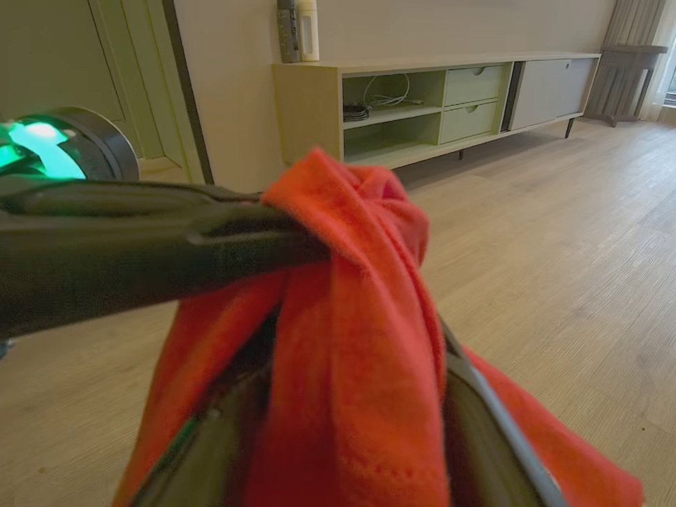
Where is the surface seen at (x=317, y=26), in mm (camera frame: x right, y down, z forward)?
(-82, -909, 1395)

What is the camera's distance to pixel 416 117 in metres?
1.590

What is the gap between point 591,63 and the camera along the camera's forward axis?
6.663 feet

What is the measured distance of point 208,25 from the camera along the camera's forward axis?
46.91 inches

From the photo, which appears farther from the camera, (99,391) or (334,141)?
(334,141)

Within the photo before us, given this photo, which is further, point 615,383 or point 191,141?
point 191,141

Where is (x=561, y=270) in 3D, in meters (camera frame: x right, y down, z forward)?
(0.680, 0.051, 1.044)

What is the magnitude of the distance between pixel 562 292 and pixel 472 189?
2.527 feet

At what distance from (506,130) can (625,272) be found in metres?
1.044

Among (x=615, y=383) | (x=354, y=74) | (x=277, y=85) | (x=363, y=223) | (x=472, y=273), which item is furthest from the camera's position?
(x=277, y=85)

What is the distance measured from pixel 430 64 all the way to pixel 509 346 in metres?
1.066

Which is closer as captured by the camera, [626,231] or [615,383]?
[615,383]

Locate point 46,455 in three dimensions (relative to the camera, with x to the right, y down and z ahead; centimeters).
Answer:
(-53.3, 37.1, 63.3)

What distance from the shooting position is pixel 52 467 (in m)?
0.615

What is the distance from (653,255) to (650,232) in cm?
18.0

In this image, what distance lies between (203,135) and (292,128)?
0.340 metres

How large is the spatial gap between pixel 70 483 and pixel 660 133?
11.948ft

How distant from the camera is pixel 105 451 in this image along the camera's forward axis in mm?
635

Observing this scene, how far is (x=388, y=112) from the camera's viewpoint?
138.3cm

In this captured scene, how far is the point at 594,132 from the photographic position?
8.132 feet

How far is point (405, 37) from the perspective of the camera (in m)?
1.649

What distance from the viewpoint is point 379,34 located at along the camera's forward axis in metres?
1.570

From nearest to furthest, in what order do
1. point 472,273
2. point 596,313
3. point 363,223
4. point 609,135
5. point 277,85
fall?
point 363,223, point 596,313, point 472,273, point 277,85, point 609,135
